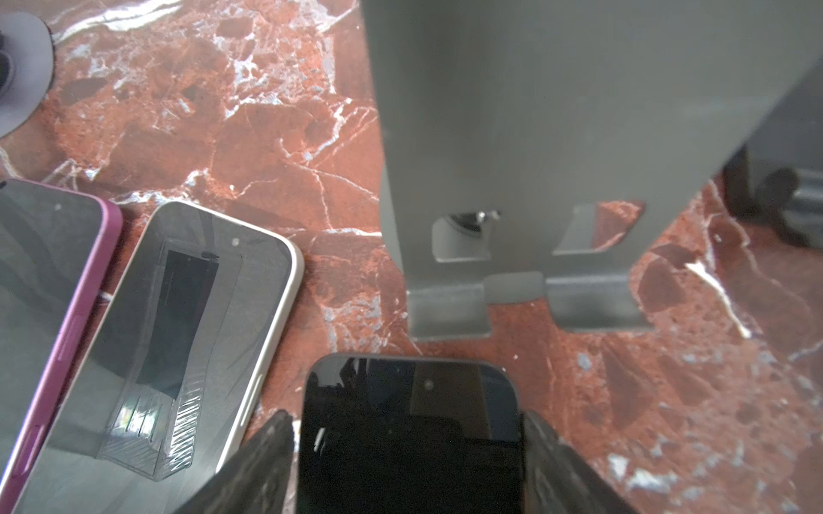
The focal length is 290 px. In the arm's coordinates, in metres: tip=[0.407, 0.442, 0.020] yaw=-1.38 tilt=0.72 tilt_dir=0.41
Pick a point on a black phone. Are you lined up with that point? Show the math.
Black phone: pixel (409, 444)
Going straight down, the gripper lands at: (397, 424)
Error right in the image: about 0.004 m
Error up in the image: about -0.005 m
Image right, in the arm's axes = (cos(yaw), sin(yaw)) = (cos(-1.38), sin(-1.38)) = (0.190, -0.982)
Image up, in the arm's axes = (-sin(yaw), cos(yaw)) = (0.982, 0.190)
Move = error right * image right + error up * image up = 0.004 * (0.190, -0.982) + (-0.005) * (0.982, 0.190) = (-0.004, -0.005) m
Goal = tip + move = (0.407, 0.442) + (-0.004, -0.005) = (0.403, 0.437) m
Length of the move = sqrt((-0.004)^2 + (-0.005)^2) = 0.006 m
Lined up (within 0.02 m)? 0.006 < 0.02, so yes
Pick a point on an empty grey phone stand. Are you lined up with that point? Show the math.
Empty grey phone stand: pixel (534, 155)
Going straight down, the gripper lands at: (397, 424)
Error right in the image: about 0.034 m
Error up in the image: about 0.055 m
Image right, in the arm's axes = (cos(yaw), sin(yaw)) = (cos(-1.38), sin(-1.38)) = (0.190, -0.982)
Image up, in the arm's axes = (-sin(yaw), cos(yaw)) = (0.982, 0.190)
Move = error right * image right + error up * image up = 0.034 * (0.190, -0.982) + 0.055 * (0.982, 0.190) = (0.060, -0.023) m
Goal = tip + move = (0.407, 0.442) + (0.060, -0.023) = (0.467, 0.419) m
Length of the move = sqrt(0.060^2 + (-0.023)^2) = 0.064 m
Lined up (within 0.02 m)? 0.064 >= 0.02, so no
